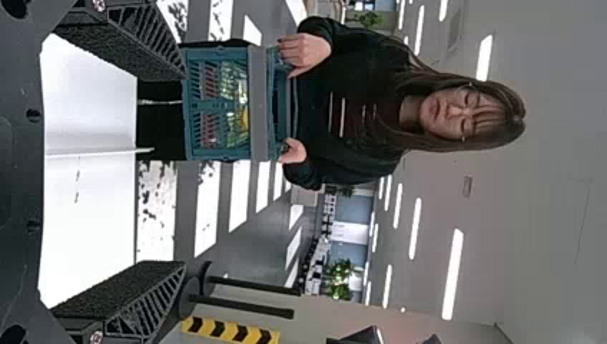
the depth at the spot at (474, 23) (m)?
4.28
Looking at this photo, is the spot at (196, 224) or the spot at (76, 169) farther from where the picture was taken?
spot at (196, 224)
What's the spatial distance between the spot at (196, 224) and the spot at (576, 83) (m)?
3.02
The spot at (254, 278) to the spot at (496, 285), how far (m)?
3.03
